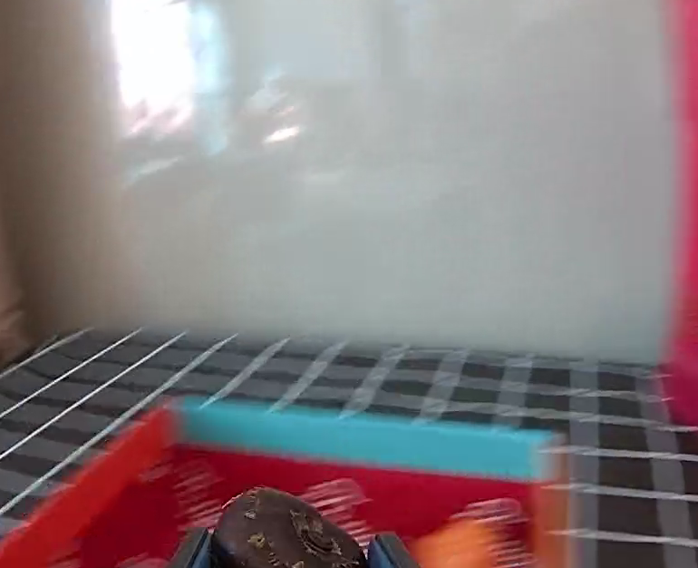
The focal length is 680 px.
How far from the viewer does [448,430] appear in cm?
25.3

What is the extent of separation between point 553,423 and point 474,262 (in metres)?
0.156

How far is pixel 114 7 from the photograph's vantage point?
0.529 meters

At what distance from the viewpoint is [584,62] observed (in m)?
0.436

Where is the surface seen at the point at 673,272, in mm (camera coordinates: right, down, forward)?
(233, -15, 447)

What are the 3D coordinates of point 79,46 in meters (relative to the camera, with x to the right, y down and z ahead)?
(-0.234, -0.220, 0.547)

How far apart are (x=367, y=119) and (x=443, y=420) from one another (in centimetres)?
23.2

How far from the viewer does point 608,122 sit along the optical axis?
17.34 inches

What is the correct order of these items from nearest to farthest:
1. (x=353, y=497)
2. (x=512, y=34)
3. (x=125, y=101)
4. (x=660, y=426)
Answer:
(x=353, y=497)
(x=660, y=426)
(x=512, y=34)
(x=125, y=101)

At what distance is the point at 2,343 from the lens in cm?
56.3

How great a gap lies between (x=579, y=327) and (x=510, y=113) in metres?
0.160

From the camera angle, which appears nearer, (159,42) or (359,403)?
(359,403)

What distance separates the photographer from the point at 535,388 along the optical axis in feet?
1.368

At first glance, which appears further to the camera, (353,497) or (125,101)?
(125,101)

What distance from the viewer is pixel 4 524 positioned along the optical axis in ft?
0.933

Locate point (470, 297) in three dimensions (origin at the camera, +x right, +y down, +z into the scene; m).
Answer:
(0.090, 0.009, 0.498)

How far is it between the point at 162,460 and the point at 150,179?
1.108 ft

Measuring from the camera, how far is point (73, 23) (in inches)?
21.36

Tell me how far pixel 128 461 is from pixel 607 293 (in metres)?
0.355

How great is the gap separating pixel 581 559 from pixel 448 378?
19.2cm

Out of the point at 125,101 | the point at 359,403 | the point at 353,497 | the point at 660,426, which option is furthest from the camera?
the point at 125,101

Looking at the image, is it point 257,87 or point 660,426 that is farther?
point 257,87

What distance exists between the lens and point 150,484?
0.265 m
